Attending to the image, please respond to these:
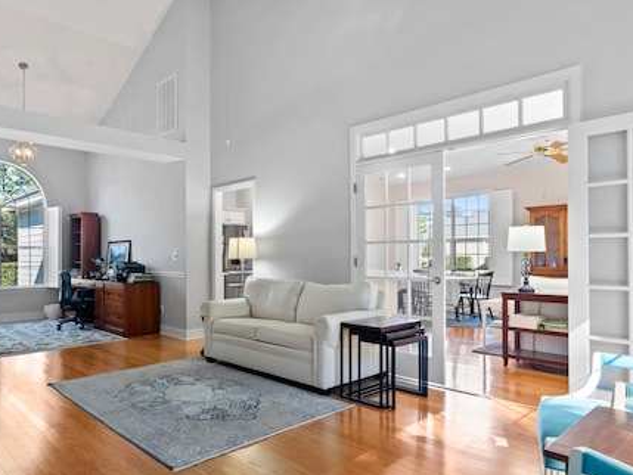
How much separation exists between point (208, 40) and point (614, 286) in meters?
5.75

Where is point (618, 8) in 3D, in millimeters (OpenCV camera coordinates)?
(1949, -1493, 3276)

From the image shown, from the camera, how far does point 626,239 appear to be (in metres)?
3.22

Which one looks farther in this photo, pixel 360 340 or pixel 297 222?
pixel 297 222

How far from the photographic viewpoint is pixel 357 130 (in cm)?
467

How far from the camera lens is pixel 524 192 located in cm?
878

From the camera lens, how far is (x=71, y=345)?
5496 millimetres

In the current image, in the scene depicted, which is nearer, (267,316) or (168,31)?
(267,316)

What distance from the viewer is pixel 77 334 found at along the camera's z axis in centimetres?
632

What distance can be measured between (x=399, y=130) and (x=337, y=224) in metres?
1.13

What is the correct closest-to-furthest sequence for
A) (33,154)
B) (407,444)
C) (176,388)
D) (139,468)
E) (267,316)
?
(139,468), (407,444), (176,388), (267,316), (33,154)

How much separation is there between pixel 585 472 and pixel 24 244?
9246 mm

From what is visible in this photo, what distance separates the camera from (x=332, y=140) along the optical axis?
490cm

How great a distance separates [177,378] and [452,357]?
121 inches

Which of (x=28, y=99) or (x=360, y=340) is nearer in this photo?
(x=360, y=340)

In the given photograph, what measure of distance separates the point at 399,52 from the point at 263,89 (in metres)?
1.91

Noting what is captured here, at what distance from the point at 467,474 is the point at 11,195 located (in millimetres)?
8669

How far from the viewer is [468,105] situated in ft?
13.0

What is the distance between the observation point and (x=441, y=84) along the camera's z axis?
4.13 metres

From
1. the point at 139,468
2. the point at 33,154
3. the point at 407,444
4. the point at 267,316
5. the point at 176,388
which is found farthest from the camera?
the point at 33,154

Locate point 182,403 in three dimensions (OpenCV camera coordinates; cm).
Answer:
(-106, 131, 341)

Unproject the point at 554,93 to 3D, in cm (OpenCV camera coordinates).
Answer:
(173, -106, 362)

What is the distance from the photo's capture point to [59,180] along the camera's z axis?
8266 millimetres
